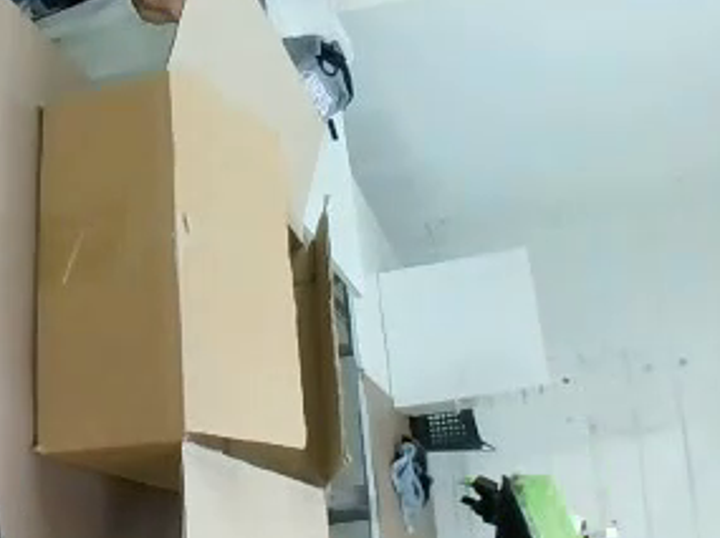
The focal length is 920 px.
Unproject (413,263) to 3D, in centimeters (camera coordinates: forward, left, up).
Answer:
(383.2, -22.4, 2.0)

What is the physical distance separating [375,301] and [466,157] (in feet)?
2.554

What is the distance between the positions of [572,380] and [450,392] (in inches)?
43.58

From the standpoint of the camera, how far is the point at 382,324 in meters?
2.509

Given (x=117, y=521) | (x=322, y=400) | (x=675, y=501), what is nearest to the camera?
(x=117, y=521)

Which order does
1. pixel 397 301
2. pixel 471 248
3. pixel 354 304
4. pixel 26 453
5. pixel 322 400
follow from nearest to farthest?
pixel 26 453 → pixel 322 400 → pixel 354 304 → pixel 397 301 → pixel 471 248

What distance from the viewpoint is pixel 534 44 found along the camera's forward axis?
2441mm

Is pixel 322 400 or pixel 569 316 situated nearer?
pixel 322 400

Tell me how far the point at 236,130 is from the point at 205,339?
186 mm

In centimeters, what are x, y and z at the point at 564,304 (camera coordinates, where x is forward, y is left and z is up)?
(348.4, -79.0, -13.8)

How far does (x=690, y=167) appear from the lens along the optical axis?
322.9cm

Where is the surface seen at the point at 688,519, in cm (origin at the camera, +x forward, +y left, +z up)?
(311.6, -121.0, -89.3)

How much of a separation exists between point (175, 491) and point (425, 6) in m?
1.793

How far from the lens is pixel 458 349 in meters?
2.460

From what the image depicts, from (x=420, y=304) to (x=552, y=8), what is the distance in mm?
861

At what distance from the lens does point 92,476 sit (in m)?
0.593

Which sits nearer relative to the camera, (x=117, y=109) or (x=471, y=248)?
(x=117, y=109)

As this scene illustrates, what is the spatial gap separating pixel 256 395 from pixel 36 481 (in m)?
0.167

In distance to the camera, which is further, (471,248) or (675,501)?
(471,248)

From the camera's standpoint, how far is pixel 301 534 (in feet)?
2.333

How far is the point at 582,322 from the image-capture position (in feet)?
11.288

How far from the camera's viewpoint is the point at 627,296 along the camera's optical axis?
3412mm

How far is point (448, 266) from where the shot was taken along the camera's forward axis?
2.524 metres
